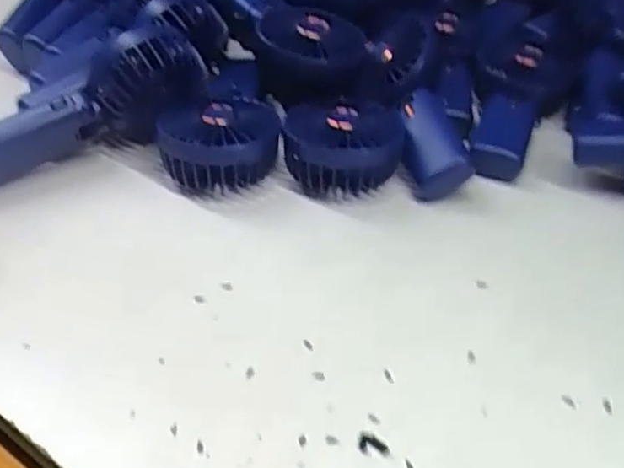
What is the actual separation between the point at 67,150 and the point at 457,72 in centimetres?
32.6

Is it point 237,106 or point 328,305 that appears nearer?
point 328,305

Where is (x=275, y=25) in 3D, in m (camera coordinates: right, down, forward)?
(-0.030, -0.169, 0.543)

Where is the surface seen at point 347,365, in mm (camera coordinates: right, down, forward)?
(19, 71, 361)

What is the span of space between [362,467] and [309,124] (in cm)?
24.9

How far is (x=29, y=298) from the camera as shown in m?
0.40

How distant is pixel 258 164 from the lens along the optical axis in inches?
18.71

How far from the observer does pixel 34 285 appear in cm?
41.2

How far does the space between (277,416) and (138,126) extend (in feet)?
0.84

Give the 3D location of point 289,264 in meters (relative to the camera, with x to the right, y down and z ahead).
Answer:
(-0.014, 0.019, 0.424)

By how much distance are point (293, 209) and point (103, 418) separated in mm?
206

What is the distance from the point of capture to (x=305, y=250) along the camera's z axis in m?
0.43

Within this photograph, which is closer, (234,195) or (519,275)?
(519,275)

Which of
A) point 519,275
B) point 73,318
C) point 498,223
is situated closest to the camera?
point 73,318

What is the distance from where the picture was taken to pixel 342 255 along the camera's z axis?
0.43 metres

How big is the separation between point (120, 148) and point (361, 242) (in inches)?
8.15

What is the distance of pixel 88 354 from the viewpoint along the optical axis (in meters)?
0.36

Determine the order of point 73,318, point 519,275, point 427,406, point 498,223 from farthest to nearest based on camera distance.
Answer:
point 498,223 → point 519,275 → point 73,318 → point 427,406

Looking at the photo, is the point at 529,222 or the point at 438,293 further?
the point at 529,222

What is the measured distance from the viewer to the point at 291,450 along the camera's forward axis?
32.1cm

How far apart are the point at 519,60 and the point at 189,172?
0.31 meters

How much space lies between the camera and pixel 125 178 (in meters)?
0.50

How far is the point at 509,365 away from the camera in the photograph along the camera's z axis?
36.9 cm
